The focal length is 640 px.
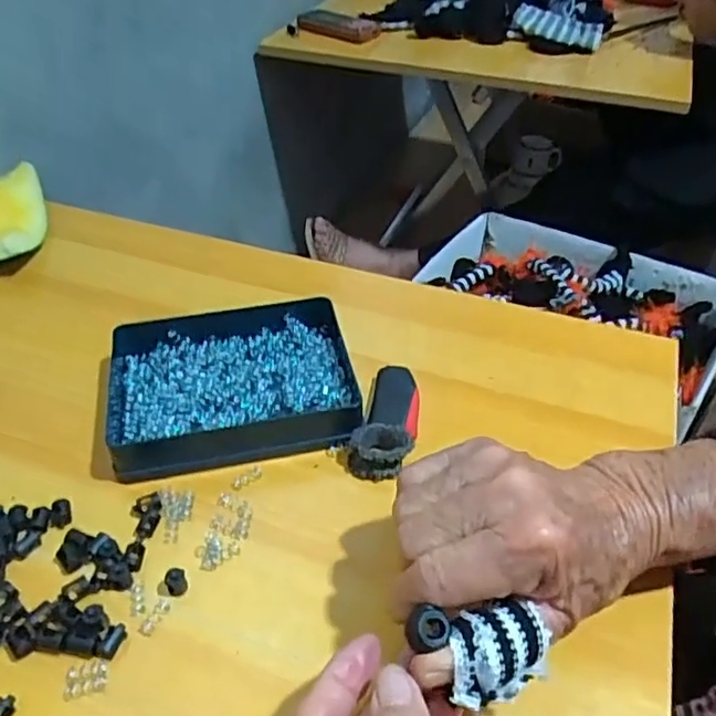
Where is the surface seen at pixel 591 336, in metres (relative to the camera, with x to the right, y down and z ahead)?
(0.168, -0.016, 0.462)

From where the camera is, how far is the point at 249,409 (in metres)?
0.40

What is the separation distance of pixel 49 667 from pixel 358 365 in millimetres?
247

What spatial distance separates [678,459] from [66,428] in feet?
1.14

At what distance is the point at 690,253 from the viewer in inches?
39.40

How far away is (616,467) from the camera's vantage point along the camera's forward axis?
0.31 meters

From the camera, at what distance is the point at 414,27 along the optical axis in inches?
38.71

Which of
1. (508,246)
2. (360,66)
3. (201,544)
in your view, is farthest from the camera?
(508,246)

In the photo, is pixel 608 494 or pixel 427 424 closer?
pixel 608 494

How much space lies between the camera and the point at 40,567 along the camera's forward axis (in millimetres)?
329

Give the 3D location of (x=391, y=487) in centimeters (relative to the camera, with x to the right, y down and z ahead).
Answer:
(1.9, 7.4, 36.6)

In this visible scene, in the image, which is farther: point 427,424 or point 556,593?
point 427,424

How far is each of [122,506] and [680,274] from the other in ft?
2.79

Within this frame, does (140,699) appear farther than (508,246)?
No

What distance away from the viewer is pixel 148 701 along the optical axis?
28.5cm

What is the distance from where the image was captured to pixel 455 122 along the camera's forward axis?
1049mm

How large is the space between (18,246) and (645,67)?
2.838 ft

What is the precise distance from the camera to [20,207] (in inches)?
21.12

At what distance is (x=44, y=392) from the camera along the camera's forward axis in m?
0.42

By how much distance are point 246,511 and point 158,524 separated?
1.87 inches

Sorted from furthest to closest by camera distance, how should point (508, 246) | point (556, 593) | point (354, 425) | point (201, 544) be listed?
point (508, 246)
point (354, 425)
point (201, 544)
point (556, 593)

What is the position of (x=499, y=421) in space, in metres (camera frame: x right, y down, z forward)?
(0.089, 0.040, 0.402)
